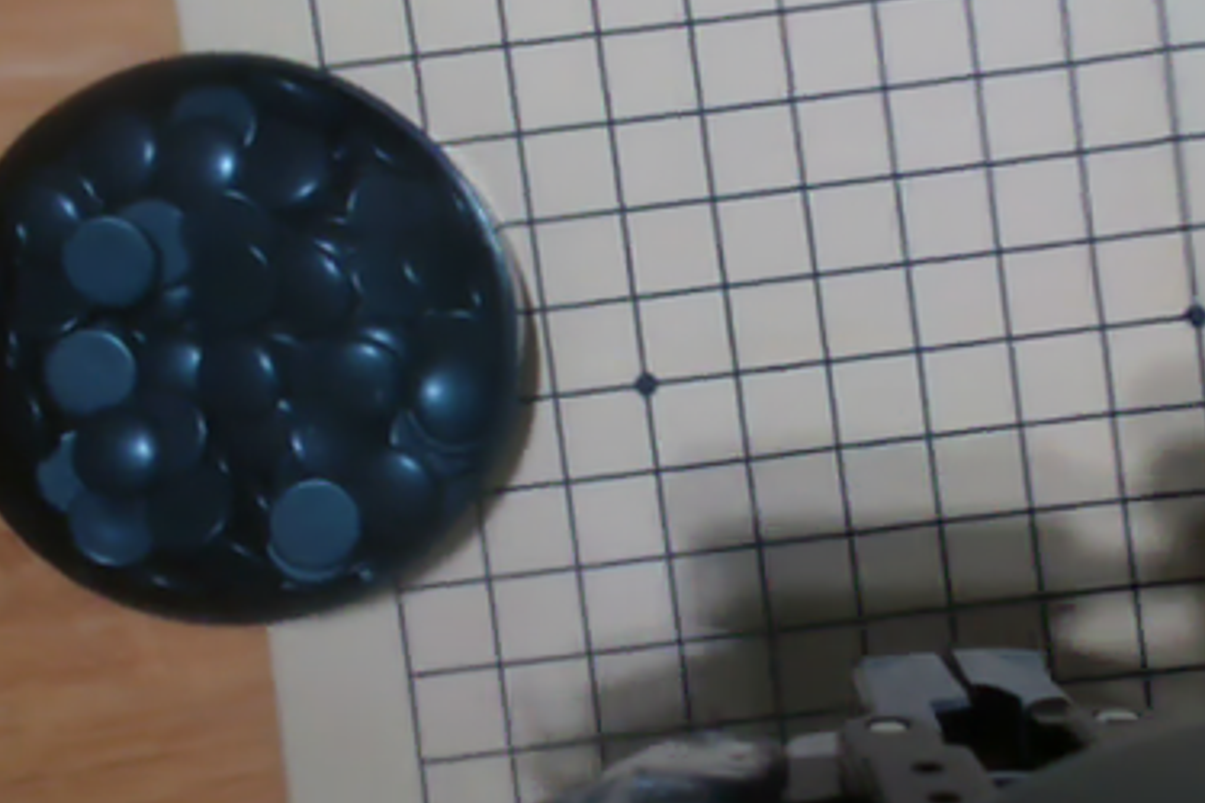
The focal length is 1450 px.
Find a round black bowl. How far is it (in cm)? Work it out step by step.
Pixel: (232, 316)
Opposite edges: (231, 56), (231, 621)
Span in pixels = 621 − 56 = 565 px
Physical span ≈ 13.1 cm
Distance from the camera = focal length × physical span ÷ span in pixels = 1450 × 13.1 ÷ 565 = 33.6 cm
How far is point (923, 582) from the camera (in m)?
0.38
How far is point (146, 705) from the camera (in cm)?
38.1
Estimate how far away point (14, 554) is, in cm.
37.9
